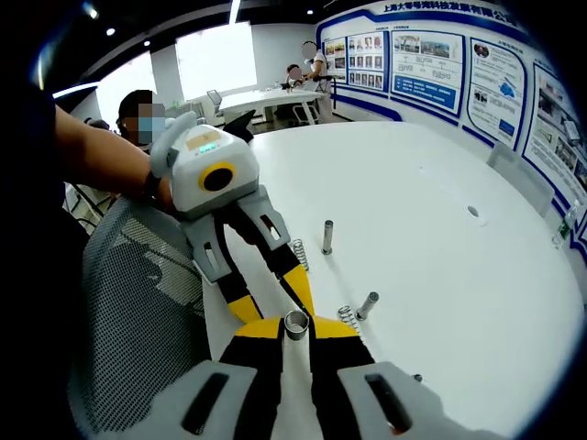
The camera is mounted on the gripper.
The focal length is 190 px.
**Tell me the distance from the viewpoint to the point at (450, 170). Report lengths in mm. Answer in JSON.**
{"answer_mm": 472}

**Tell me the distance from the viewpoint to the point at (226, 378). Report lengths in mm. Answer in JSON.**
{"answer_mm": 46}

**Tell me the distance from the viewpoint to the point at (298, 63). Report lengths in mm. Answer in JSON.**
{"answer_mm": 3228}

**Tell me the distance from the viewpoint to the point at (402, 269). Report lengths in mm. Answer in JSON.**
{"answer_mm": 252}

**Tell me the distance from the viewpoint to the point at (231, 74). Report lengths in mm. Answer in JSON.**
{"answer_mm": 3015}

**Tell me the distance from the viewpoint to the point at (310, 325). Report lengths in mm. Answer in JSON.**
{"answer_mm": 108}

